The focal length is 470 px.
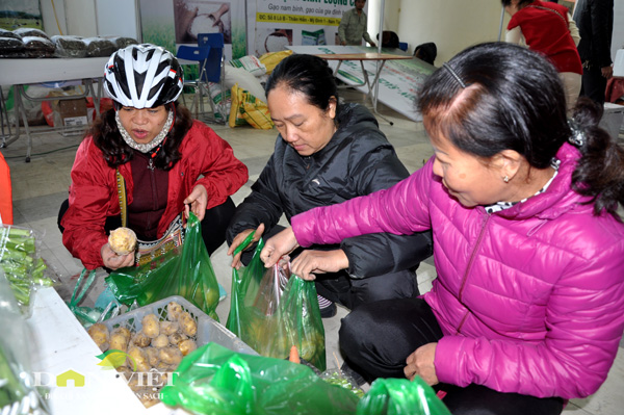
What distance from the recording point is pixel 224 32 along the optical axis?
8422 millimetres

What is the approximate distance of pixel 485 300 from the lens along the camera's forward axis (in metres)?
1.13

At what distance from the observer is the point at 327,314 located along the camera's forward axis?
2.13 meters

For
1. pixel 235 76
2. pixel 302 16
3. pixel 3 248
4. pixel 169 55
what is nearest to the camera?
pixel 3 248

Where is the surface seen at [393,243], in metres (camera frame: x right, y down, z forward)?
(0.26, 0.12, 1.50)

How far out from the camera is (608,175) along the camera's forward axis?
3.03 feet

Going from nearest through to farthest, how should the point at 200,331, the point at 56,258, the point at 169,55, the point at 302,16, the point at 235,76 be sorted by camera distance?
the point at 200,331, the point at 169,55, the point at 56,258, the point at 235,76, the point at 302,16

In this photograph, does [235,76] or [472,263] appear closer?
[472,263]

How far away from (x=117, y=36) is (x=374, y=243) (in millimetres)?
4637

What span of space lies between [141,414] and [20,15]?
8.36 metres

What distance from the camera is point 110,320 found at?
1342 mm

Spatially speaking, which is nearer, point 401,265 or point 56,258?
point 401,265

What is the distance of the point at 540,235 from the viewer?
3.30ft

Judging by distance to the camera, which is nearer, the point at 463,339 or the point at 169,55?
the point at 463,339

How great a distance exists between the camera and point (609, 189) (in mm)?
930

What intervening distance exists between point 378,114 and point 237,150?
295 centimetres

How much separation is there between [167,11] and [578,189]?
787 centimetres

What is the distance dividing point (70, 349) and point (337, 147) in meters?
1.09

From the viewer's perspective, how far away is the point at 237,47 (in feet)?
28.5

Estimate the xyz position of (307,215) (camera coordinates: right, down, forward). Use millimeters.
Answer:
(-15, 27, 1543)

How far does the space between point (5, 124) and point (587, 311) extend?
683 cm

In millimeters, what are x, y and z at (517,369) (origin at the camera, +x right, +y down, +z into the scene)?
(441, 348, 1017)

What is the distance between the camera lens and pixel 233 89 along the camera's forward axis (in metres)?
6.12
